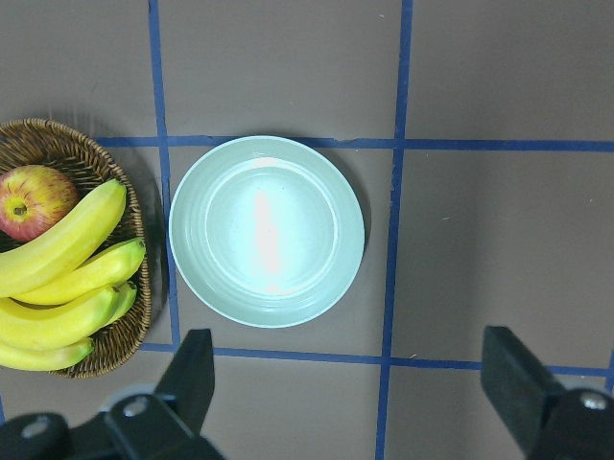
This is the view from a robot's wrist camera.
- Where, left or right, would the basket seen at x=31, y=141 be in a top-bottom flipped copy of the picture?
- Left.
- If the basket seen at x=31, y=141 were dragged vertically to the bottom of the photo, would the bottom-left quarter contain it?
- Yes.
